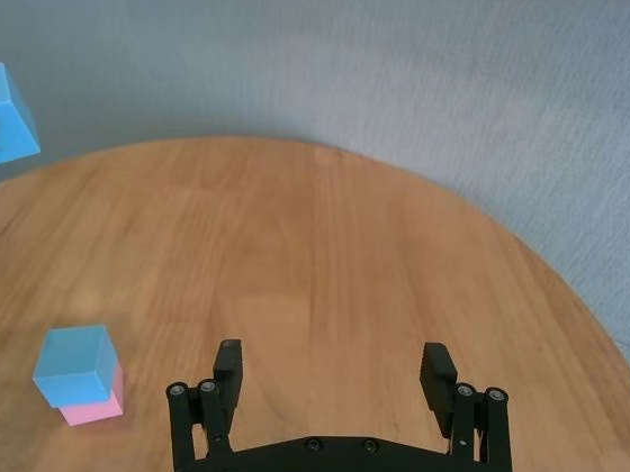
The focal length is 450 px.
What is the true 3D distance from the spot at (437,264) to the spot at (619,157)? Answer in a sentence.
That's roughly 7.3 in.
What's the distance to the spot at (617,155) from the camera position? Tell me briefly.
About 15.5 in from the camera.
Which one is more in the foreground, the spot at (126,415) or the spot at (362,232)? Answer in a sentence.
That would be the spot at (126,415).
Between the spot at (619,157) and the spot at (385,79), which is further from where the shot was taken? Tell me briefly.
The spot at (385,79), I'd say.
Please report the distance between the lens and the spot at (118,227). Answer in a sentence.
It's about 15.4 in away.
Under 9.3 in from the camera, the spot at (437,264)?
Nope.
